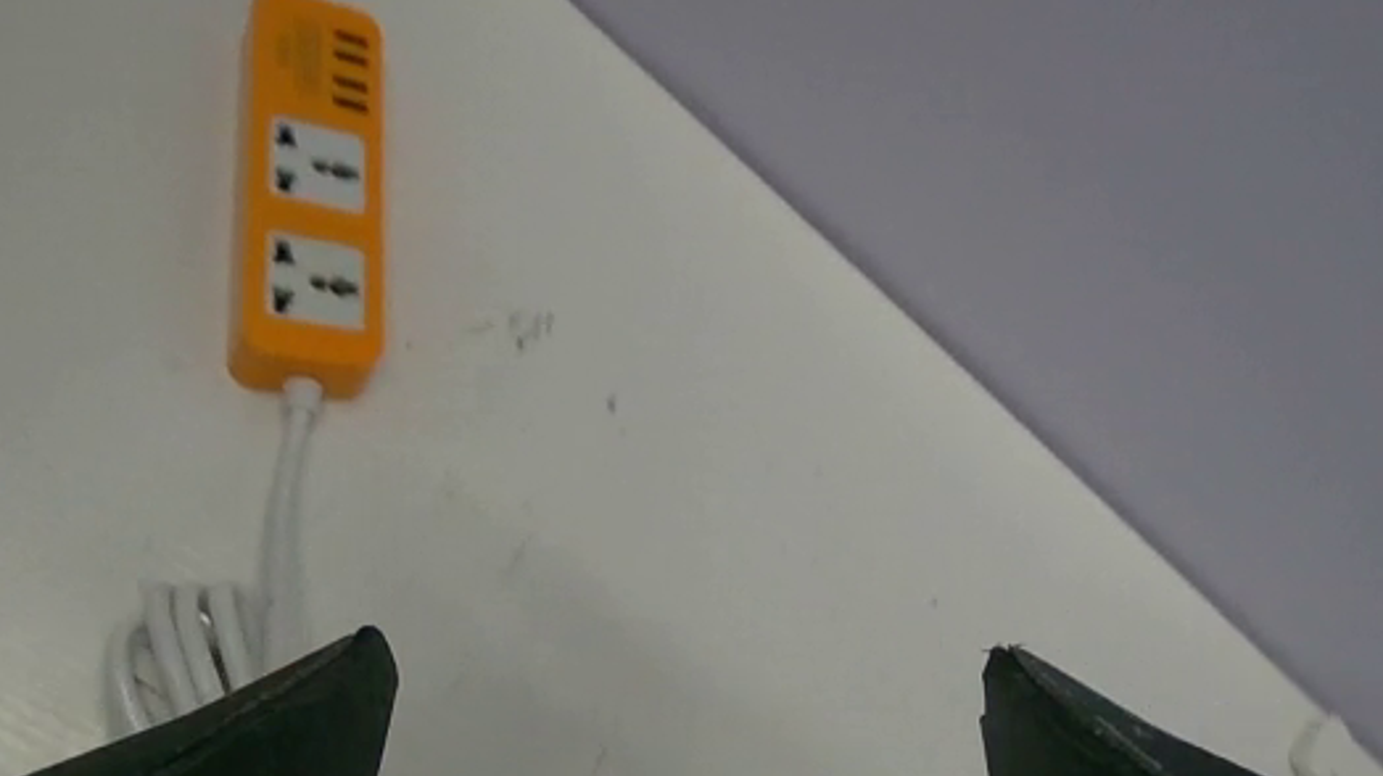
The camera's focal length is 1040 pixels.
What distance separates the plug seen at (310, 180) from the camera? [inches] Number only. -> 15.0
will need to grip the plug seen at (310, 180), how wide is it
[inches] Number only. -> 2.0
